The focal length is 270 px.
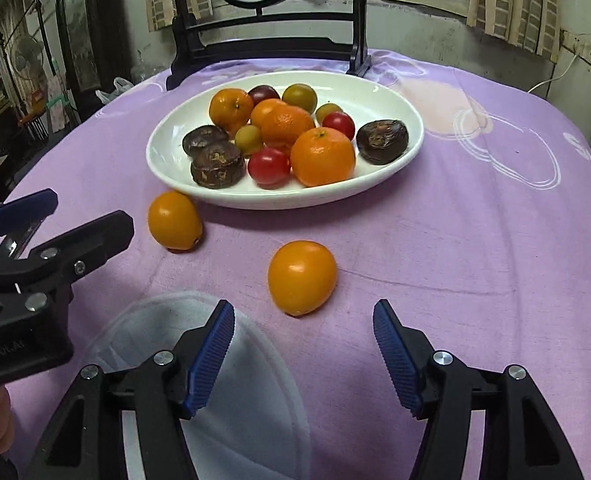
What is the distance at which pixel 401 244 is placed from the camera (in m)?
0.168

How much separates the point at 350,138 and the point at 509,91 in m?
0.397

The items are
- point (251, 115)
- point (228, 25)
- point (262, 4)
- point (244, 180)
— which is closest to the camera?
point (244, 180)

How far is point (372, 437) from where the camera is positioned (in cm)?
10.0

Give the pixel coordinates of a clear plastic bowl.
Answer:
(241, 398)

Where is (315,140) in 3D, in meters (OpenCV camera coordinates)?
(0.013, -0.066, 0.171)

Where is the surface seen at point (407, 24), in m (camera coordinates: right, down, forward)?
(0.390, -0.763, 0.677)

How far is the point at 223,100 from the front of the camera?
0.725 ft

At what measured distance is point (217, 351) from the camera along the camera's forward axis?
9.5cm

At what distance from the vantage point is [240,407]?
4.51 inches

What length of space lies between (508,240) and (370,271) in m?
0.114

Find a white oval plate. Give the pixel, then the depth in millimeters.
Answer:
(161, 155), 214 millimeters

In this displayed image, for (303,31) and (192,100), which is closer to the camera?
(192,100)

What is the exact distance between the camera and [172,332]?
0.462ft

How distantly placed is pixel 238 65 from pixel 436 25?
75.8 centimetres

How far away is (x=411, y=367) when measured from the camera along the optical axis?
0.073m

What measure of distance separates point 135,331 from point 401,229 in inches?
7.35

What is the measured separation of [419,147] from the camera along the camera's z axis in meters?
0.177

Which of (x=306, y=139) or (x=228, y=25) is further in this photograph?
(x=228, y=25)
